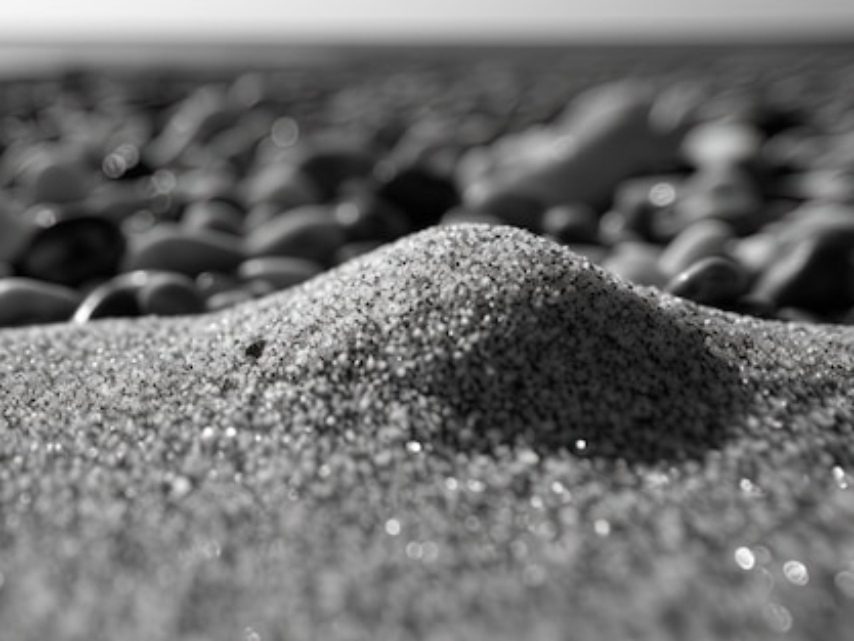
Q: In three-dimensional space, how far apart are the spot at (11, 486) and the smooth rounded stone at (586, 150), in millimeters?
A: 449 millimeters
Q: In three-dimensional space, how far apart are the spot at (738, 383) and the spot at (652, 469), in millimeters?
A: 45 millimeters
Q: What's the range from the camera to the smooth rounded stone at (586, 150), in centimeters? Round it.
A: 78 centimeters
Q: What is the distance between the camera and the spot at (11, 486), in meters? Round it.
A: 0.41 meters
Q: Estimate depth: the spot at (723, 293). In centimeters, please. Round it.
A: 54 centimeters
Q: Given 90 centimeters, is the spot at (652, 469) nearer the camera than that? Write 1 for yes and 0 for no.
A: 1
